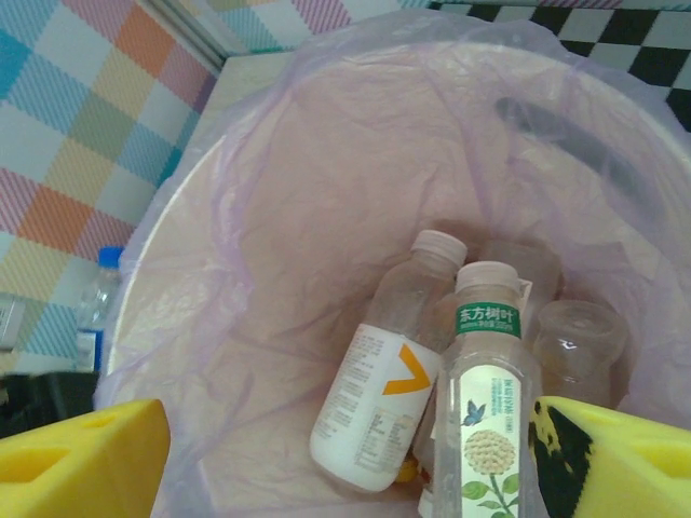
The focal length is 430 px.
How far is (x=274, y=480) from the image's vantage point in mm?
260

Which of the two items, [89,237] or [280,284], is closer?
[280,284]

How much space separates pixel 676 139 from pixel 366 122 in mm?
141

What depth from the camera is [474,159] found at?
0.235 metres

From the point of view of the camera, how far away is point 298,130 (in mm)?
236

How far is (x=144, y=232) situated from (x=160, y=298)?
39 millimetres

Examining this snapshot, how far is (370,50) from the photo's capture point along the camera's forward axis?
0.639 feet

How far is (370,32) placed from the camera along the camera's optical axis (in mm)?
194

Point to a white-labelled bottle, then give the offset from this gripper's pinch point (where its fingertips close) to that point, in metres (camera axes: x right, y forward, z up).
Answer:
(383, 394), offset (0.027, 0.186, -0.053)

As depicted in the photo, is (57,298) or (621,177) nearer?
(621,177)

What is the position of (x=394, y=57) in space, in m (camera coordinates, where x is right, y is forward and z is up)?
(0.024, 0.190, 0.091)

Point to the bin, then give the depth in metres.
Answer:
(216,270), 0.260 metres

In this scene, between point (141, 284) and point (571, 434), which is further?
point (141, 284)

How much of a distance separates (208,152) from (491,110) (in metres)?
0.148

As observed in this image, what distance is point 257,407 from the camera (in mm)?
289

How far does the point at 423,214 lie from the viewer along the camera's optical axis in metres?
0.325

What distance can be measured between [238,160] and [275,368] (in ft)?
0.518

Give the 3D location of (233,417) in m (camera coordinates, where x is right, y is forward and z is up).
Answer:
(-0.067, 0.266, -0.099)

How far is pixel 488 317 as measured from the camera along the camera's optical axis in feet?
0.852
